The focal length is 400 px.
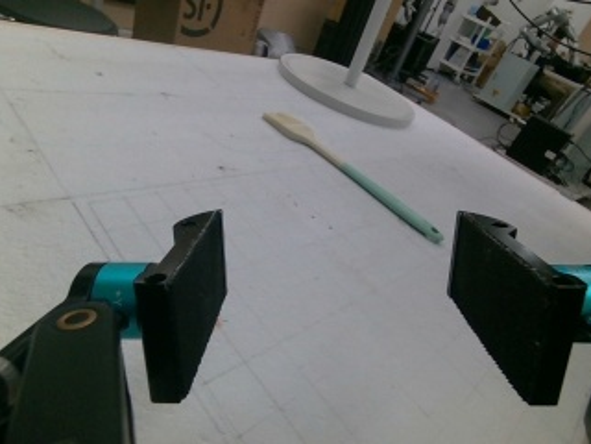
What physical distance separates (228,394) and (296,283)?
0.077m

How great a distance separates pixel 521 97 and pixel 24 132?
177.15 inches

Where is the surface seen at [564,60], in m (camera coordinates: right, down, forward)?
(2.379, -1.430, 3.481)

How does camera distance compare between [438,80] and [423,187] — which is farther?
[438,80]

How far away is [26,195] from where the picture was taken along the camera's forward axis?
20.4 centimetres

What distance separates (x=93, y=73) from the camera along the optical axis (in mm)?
341

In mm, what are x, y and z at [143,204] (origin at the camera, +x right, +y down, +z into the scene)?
(-87, -10, 229)

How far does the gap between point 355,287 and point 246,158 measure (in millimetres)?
141

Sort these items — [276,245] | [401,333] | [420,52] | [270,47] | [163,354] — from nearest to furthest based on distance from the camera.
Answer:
[163,354]
[401,333]
[276,245]
[270,47]
[420,52]

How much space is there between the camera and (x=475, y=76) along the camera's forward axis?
4.223 meters

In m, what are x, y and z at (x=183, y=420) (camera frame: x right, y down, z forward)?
(-0.040, 0.071, 0.143)

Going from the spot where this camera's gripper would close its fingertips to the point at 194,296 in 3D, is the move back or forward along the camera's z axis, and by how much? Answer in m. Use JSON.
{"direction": "back", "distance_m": 0.033}

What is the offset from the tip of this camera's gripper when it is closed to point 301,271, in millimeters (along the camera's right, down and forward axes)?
(-7, 21, 118)

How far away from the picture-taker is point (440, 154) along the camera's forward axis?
0.503 meters

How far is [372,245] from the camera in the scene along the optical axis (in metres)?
0.279

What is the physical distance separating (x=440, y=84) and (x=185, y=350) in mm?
4772

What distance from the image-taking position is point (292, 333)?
19.2 centimetres

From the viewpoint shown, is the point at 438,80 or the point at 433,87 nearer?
the point at 433,87

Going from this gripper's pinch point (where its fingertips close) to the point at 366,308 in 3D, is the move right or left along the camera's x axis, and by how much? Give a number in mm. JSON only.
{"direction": "right", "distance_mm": 29}

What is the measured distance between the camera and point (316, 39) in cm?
297.8

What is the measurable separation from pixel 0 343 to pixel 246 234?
129 mm

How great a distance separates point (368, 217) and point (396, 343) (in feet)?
0.391

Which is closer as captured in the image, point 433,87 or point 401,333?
point 401,333

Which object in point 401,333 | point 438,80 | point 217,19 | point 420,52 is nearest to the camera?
point 401,333

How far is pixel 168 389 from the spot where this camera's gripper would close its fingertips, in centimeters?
5.8

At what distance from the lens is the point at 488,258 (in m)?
0.087

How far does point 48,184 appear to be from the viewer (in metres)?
0.215
